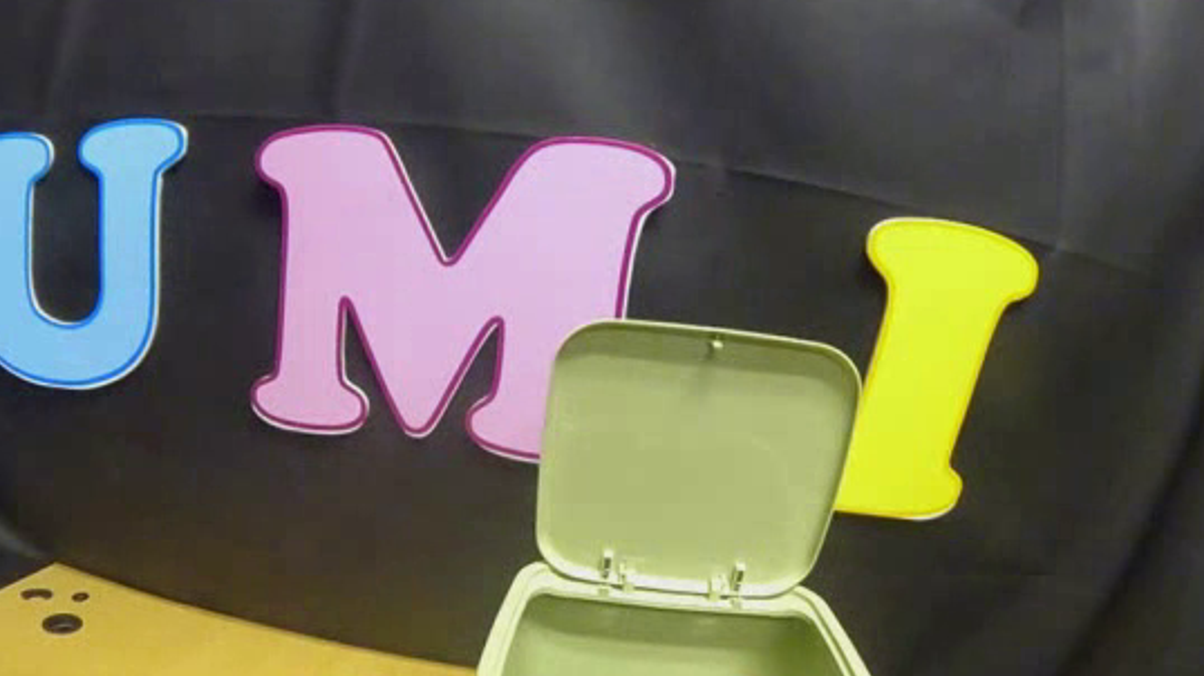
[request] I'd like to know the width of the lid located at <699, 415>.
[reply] 7.5 inches
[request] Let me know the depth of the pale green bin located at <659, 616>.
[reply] 18.7 inches
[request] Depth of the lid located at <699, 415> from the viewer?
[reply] 16.9 inches
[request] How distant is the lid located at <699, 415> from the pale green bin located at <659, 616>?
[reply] 6.5 inches
